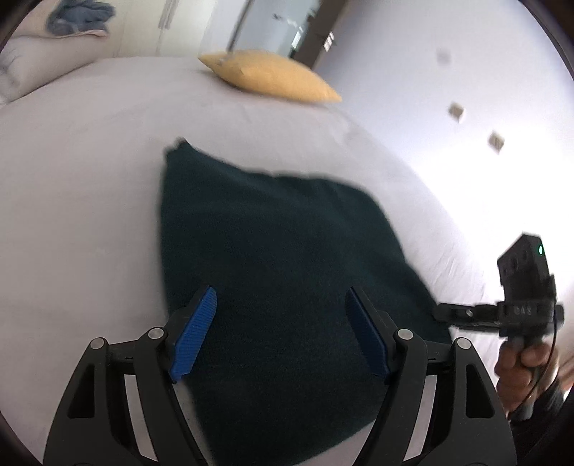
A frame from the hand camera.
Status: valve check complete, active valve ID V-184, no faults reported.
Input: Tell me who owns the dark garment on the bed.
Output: Can't tell from the photo.
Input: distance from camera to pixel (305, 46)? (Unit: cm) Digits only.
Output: 206.4
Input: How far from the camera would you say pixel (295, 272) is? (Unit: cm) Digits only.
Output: 17.4
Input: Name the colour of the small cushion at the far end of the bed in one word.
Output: Yellow
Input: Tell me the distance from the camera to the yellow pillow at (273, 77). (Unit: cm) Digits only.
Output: 50.8
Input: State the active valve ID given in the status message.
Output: The active valve ID is V-184.
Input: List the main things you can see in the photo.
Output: A dark garment lies on a pale bed with pillows, with black gripper fingers and a person's hand also in view.
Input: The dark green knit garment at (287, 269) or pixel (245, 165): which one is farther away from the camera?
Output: pixel (245, 165)
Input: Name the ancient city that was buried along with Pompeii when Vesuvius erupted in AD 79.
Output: Herculaneum was buried along with Pompeii in that eruption.
